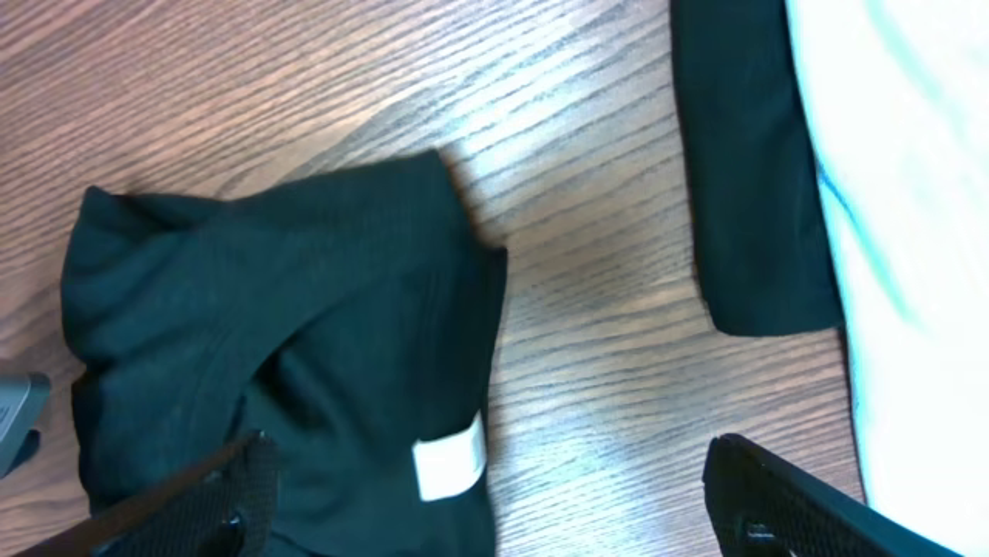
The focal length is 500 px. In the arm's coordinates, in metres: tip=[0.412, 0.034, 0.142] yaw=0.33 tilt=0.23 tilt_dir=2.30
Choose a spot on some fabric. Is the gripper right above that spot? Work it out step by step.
Fabric: pixel (890, 56)
Where the gripper would land: (519, 283)
Error right in the image: about 0.143 m
Error up in the image: about 0.098 m
Image right, in the arm's axes = (cos(yaw), sin(yaw)) = (cos(0.33), sin(0.33)) = (0.946, 0.324)
Image up, in the arm's axes = (-sin(yaw), cos(yaw)) = (-0.324, 0.946)
Move = error right * image right + error up * image up = 0.143 * (0.946, 0.324) + 0.098 * (-0.324, 0.946) = (0.104, 0.139) m
New position = tip + move = (0.412, 0.034) + (0.104, 0.139) = (0.516, 0.173) m
Length of the move = sqrt(0.104^2 + 0.139^2) = 0.174 m
Lined up (within 0.02 m)? 0.174 >= 0.02, so no
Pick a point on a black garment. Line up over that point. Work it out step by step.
Black garment: pixel (283, 311)
Where the gripper would land: (519, 283)
Error right in the image: about -0.118 m
Error up in the image: about -0.017 m
Image right, in the arm's axes = (cos(yaw), sin(yaw)) = (cos(0.33), sin(0.33)) = (0.946, 0.324)
Image up, in the arm's axes = (-sin(yaw), cos(yaw)) = (-0.324, 0.946)
Move = error right * image right + error up * image up = -0.118 * (0.946, 0.324) + (-0.017) * (-0.324, 0.946) = (-0.106, -0.054) m
New position = tip + move = (0.412, 0.034) + (-0.106, -0.054) = (0.306, -0.020) m
Length of the move = sqrt((-0.106)^2 + (-0.054)^2) = 0.119 m
Lined up before moving (within 0.02 m)? 0.119 >= 0.02, so no
